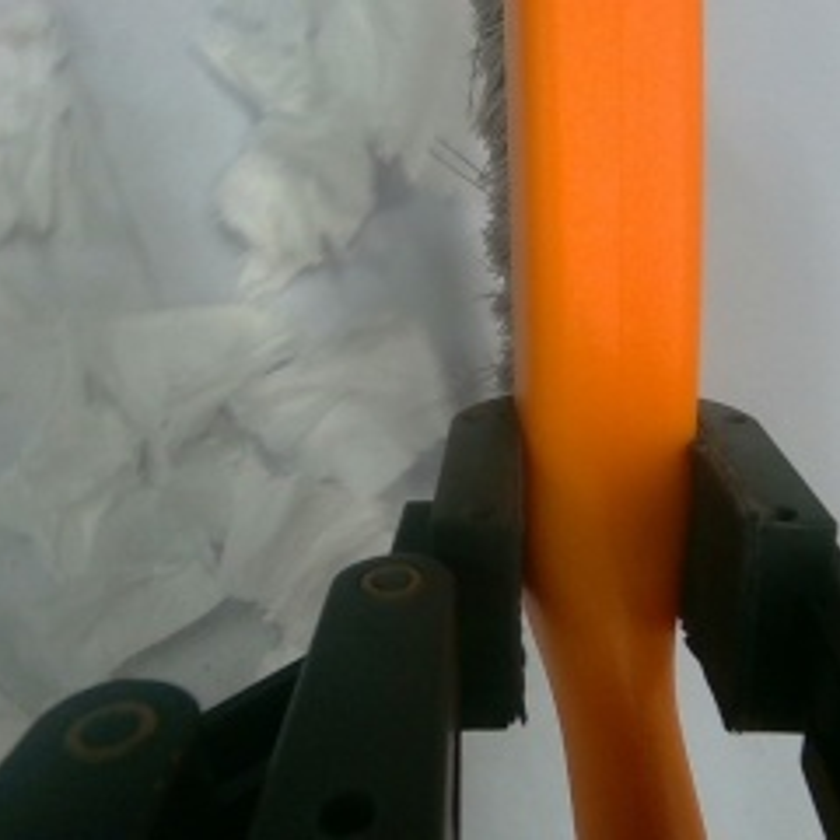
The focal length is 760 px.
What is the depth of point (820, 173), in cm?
22.0
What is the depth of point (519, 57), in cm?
8.7
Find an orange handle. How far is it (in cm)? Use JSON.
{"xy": [600, 54], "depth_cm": 8.4}
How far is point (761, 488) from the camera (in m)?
0.081
